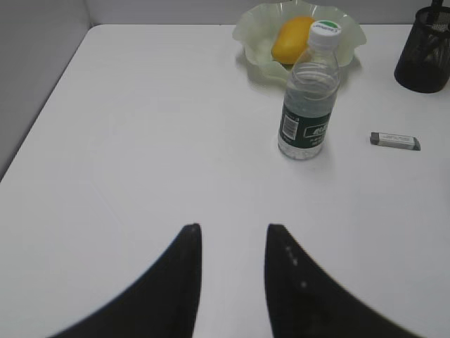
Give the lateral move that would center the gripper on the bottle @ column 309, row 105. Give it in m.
right by 0.090m
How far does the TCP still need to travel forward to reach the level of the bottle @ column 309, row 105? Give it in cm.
28.4cm
